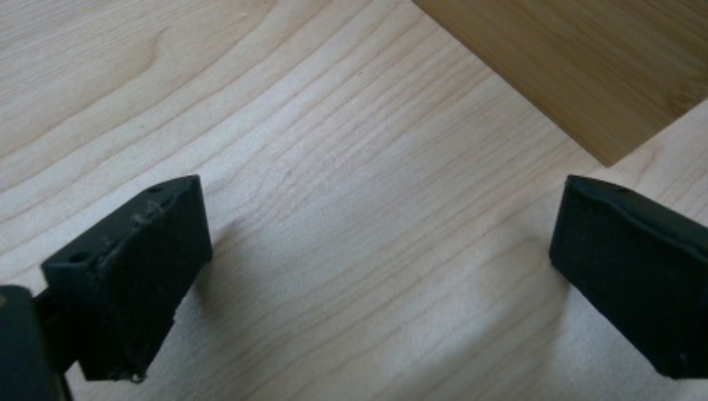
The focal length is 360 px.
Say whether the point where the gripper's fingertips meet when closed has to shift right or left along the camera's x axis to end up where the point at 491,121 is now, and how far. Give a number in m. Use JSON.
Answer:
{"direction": "right", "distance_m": 0.032}

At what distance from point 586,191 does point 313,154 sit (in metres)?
0.069

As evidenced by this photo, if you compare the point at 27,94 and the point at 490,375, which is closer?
the point at 490,375

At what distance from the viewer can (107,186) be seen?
0.101 meters

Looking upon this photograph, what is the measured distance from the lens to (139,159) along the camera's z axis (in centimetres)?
10.5

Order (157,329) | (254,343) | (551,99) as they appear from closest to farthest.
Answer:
(157,329) < (254,343) < (551,99)

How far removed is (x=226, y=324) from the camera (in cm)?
8.8

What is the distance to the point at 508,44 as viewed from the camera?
0.108m

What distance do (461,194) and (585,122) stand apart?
41 millimetres

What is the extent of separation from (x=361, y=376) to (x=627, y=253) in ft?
0.197

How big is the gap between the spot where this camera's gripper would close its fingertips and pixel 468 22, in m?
0.069

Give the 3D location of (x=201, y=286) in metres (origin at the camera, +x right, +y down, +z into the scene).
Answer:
(-0.038, 0.022, 0.091)

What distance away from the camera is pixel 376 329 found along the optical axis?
0.288 feet

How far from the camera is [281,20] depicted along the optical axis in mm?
127

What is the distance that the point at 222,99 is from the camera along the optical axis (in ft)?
0.372

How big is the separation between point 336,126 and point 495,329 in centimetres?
7.1

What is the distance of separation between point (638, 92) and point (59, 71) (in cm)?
16.8

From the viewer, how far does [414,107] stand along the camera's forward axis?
4.44 inches

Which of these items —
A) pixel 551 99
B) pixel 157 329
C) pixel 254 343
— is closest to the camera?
pixel 157 329

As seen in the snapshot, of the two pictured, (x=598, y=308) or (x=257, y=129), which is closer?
(x=598, y=308)

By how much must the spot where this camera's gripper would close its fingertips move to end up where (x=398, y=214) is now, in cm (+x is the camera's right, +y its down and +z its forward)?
(0.2, -0.3, -1.3)

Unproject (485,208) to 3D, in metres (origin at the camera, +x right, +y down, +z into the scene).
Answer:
(0.037, 0.002, 0.100)

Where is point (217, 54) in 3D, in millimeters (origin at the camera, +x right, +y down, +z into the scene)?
(-45, -49, 121)

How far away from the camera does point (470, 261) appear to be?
0.094 meters

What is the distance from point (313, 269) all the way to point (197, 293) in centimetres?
2.9

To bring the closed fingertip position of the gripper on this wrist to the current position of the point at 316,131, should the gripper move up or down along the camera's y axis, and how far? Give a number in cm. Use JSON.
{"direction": "up", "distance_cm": 2.7}
